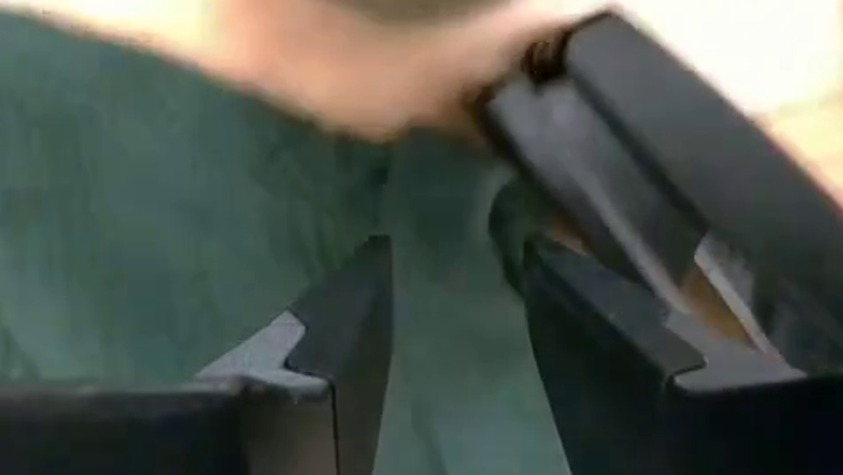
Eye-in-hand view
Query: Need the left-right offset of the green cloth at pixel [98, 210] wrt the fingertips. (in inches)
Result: 3.4 to the left
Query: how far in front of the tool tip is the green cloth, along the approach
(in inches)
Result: 1.2
